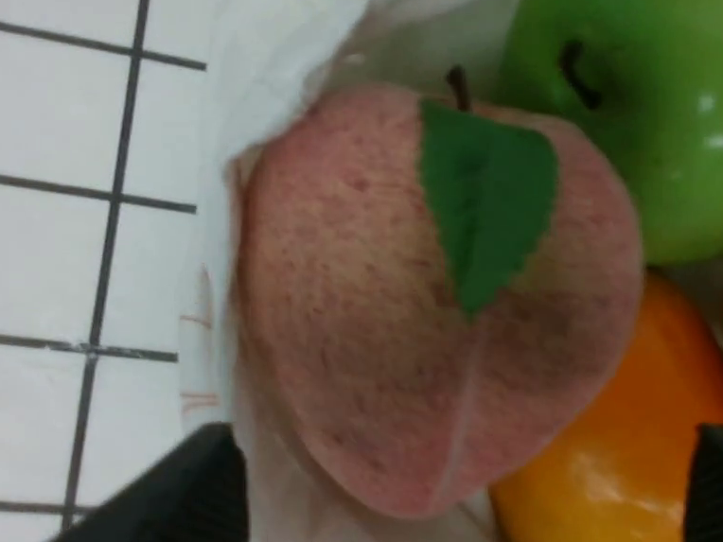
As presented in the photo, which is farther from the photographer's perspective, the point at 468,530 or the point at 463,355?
the point at 468,530

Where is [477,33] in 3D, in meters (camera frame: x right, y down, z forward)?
(0.029, -0.059, 0.209)

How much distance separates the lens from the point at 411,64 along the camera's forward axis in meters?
0.210

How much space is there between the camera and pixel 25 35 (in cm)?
23.9

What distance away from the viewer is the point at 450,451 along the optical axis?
5.88 inches

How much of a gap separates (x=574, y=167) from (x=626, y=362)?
2.37 inches

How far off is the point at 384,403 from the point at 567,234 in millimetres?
43

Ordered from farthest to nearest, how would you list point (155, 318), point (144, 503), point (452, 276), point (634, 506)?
point (155, 318) → point (634, 506) → point (452, 276) → point (144, 503)

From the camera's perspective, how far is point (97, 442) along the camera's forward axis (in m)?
0.230

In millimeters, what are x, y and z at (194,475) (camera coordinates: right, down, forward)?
(-19, 23, 101)

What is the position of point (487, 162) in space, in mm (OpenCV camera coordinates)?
(21, -18, 143)

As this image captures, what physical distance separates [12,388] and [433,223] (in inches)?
5.36

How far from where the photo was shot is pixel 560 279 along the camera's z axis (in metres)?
0.144

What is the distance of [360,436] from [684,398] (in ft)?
0.272

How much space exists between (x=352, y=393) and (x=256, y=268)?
0.098 ft

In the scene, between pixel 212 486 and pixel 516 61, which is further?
pixel 516 61

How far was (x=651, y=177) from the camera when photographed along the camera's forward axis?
0.179 m

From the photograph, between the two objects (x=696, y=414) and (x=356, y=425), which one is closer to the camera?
(x=356, y=425)

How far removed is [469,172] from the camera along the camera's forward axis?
0.468 ft

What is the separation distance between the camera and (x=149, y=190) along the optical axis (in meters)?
0.241

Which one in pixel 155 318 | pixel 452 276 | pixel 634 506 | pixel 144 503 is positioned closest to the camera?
pixel 144 503

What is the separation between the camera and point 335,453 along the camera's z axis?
0.514 ft

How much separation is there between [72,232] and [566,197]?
0.142 meters
